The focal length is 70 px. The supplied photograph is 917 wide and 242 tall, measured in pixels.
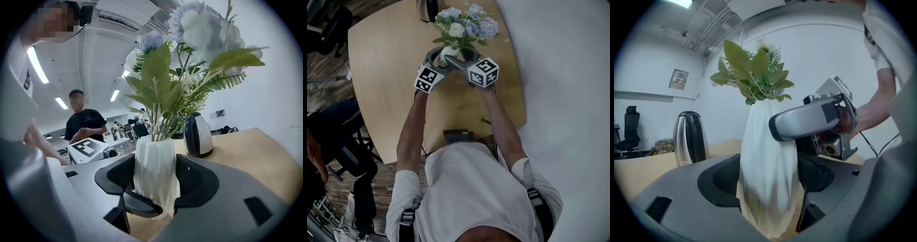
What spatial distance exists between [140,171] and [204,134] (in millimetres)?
288

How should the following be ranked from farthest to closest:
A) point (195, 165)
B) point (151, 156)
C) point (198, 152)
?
point (198, 152) > point (151, 156) > point (195, 165)

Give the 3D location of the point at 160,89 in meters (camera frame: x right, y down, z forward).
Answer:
(0.008, -0.034, 0.074)

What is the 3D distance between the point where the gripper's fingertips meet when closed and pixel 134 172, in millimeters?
36

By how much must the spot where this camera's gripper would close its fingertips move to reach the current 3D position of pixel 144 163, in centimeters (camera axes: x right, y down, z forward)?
(-0.2, -0.4, -3.2)

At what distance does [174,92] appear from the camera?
78mm

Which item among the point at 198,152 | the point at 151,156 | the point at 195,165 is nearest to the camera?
the point at 195,165

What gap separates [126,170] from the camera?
6.5 cm

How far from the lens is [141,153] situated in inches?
3.11

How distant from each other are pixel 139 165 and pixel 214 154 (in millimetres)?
311

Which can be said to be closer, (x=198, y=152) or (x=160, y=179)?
(x=160, y=179)

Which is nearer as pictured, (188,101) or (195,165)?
(195,165)

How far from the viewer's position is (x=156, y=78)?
2.71 inches

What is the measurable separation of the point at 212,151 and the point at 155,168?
0.32m

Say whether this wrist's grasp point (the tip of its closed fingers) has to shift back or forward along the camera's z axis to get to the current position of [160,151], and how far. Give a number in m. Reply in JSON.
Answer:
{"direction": "back", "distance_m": 0.031}

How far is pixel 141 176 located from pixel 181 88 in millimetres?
118

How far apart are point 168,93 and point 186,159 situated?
0.247ft

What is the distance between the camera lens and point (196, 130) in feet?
0.86

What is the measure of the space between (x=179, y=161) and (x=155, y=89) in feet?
0.28

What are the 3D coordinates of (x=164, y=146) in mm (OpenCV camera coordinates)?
(13, 30, 78)

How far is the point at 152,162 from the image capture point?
73mm

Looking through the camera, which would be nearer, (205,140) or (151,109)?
(151,109)

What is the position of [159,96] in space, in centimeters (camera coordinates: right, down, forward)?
(0.7, -2.6, 7.8)

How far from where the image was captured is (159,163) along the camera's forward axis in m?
0.07

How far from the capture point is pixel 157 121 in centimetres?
9.1

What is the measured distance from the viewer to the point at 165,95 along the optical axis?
0.08 meters

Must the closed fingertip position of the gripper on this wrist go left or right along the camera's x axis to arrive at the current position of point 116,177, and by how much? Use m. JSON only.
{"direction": "left", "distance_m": 0.026}
